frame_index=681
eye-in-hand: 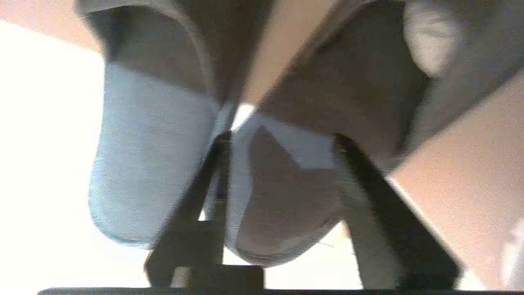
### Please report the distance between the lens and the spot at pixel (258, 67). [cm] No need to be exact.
16 cm

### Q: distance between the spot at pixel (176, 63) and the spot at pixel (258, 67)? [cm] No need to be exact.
5 cm

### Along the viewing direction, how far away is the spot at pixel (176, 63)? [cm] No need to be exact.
16 cm

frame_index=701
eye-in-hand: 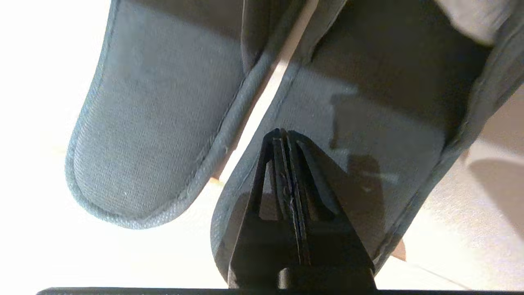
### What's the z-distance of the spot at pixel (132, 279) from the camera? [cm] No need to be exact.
21 cm

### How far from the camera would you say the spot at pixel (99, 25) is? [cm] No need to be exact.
14 cm

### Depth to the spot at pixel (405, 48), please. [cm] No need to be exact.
12 cm

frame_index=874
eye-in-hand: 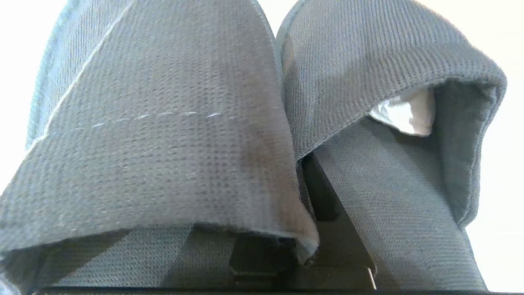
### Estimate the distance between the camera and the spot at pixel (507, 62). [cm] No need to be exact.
42 cm

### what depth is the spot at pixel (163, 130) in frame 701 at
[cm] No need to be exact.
13 cm

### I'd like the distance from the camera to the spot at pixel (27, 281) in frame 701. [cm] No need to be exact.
23 cm

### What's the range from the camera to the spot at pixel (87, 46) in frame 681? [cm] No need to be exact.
18 cm

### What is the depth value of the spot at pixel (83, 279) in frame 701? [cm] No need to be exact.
23 cm

